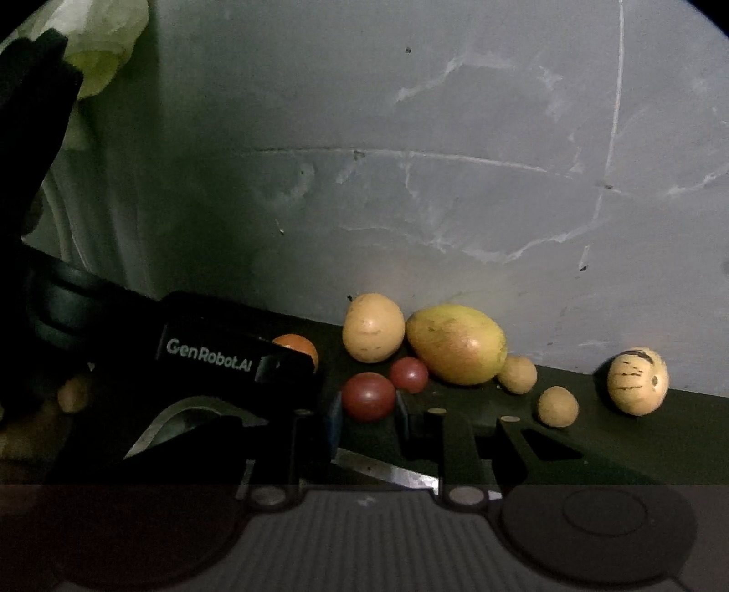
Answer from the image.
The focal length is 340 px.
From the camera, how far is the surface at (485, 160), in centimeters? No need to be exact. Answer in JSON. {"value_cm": 16}
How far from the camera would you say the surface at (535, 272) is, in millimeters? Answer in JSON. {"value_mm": 187}
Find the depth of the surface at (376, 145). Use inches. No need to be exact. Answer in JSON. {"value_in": 7}
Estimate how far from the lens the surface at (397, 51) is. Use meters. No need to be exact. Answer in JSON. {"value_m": 0.13}
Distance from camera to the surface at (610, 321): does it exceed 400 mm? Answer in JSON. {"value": false}
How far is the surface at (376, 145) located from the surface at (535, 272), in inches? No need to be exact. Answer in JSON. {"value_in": 5}
